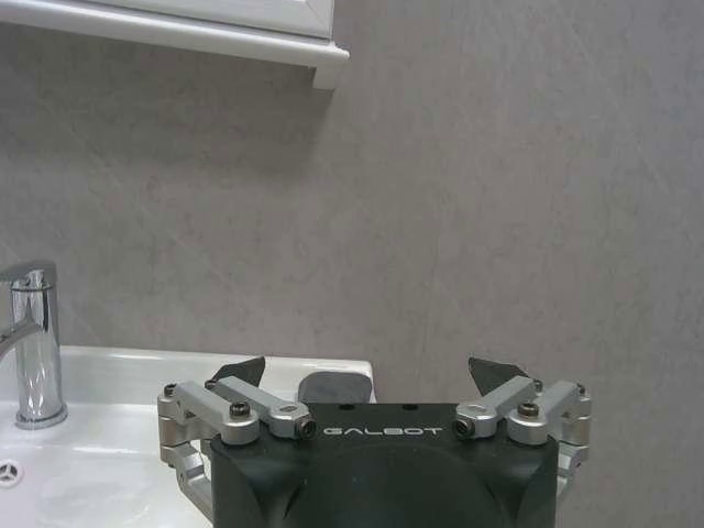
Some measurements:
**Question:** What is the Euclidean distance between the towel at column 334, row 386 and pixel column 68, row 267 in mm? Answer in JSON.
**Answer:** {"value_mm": 368}

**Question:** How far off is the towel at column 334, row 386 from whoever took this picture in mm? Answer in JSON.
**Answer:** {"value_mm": 524}

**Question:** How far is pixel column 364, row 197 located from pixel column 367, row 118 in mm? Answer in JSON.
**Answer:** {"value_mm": 102}

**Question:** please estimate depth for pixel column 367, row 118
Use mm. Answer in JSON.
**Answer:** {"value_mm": 557}

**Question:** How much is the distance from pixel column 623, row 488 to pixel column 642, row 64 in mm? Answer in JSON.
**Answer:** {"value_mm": 662}

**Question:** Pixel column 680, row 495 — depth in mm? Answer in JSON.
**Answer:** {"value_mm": 719}

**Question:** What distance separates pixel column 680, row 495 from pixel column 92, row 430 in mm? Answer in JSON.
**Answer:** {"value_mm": 914}

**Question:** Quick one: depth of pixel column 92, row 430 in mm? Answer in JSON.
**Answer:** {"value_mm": 494}

